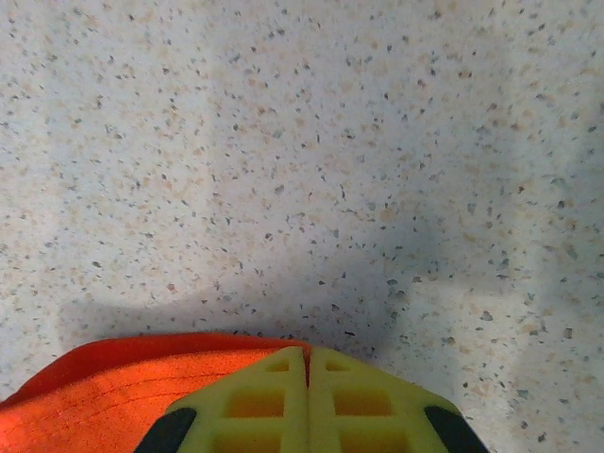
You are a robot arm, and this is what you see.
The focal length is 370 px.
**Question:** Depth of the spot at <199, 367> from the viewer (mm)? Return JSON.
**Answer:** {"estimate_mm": 135}

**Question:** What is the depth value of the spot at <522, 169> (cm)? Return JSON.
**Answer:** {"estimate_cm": 11.9}

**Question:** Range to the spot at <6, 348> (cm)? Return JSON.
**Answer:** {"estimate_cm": 17.6}

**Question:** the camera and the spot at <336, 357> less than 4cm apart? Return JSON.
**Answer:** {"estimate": false}

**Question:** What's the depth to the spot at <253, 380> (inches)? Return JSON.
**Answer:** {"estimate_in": 2.9}

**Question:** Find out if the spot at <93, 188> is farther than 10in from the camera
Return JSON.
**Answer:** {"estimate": false}

